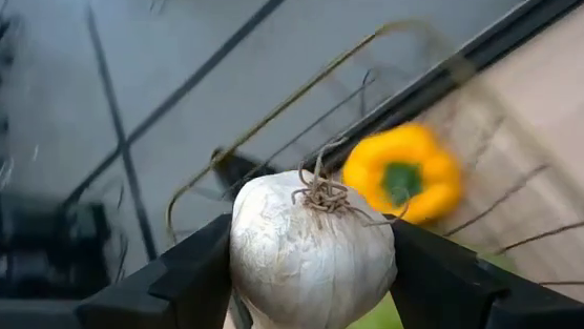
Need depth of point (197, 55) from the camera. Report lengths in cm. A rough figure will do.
175 centimeters
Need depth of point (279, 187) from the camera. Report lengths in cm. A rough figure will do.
10 centimeters
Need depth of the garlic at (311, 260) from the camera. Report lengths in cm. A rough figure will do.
7 centimeters
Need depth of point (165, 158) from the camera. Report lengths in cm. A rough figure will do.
173 centimeters
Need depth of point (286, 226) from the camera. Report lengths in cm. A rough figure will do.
8 centimeters
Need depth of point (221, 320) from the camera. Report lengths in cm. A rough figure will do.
9 centimeters
